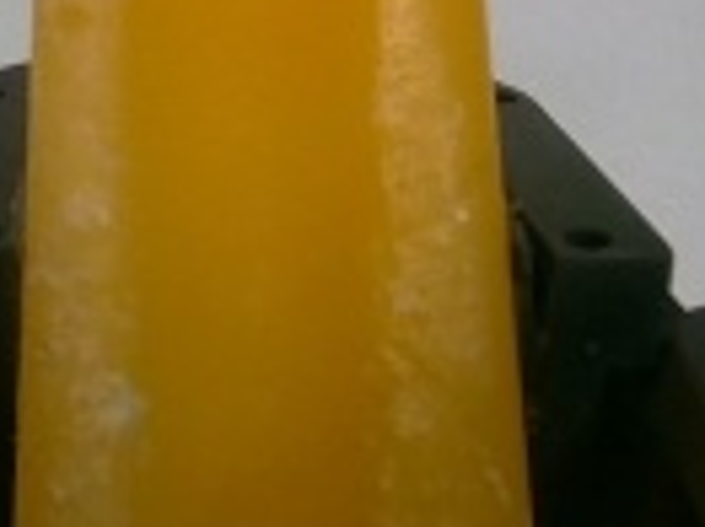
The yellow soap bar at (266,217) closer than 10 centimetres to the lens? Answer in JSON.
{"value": true}

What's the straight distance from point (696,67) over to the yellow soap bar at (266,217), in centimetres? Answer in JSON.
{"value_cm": 20.0}

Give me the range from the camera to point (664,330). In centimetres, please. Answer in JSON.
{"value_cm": 8.5}

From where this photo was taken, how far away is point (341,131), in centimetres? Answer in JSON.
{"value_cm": 8.0}

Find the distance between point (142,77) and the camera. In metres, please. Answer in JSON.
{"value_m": 0.078}

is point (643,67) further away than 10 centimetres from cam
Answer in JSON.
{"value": true}

